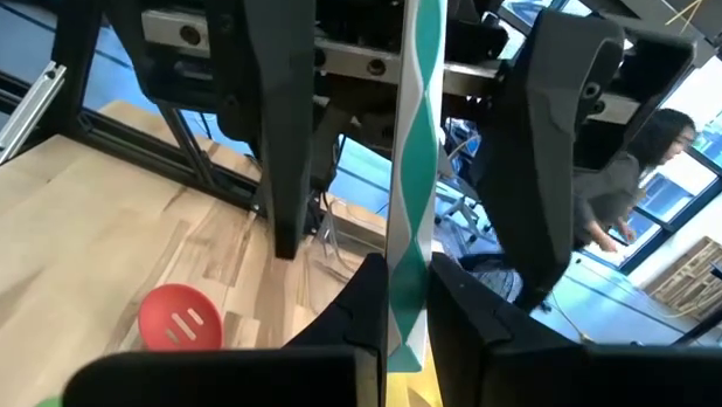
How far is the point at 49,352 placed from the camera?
13.89 inches

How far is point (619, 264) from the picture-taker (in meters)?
4.74

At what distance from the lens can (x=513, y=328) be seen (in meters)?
0.06

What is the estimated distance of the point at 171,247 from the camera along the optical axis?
20.51 inches

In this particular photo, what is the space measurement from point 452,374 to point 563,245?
0.04m

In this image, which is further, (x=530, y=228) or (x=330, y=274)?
(x=330, y=274)

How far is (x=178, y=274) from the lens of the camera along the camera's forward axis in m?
0.49

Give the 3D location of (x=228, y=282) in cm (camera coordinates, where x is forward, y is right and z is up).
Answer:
(52.2, -18.1, -10.8)

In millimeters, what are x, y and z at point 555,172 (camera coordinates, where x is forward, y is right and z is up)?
(89, 47, 7)

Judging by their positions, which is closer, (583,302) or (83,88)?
(83,88)

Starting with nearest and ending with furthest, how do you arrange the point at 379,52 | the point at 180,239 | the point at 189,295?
the point at 379,52, the point at 189,295, the point at 180,239

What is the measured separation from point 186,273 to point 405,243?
47.6 cm

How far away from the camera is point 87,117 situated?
0.61 metres

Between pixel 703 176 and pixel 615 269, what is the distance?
145.7 cm

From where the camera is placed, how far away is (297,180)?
0.260ft

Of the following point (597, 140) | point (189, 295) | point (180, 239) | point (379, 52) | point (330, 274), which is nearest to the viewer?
point (379, 52)

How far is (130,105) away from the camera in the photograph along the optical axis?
725mm

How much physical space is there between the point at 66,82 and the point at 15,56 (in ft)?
7.37

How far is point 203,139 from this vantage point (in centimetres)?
77.1

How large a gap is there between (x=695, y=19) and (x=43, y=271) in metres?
4.98

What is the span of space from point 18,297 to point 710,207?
18.569 ft

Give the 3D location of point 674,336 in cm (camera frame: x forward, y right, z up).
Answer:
(394.9, 339.4, -143.6)

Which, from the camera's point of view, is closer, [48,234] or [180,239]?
[48,234]
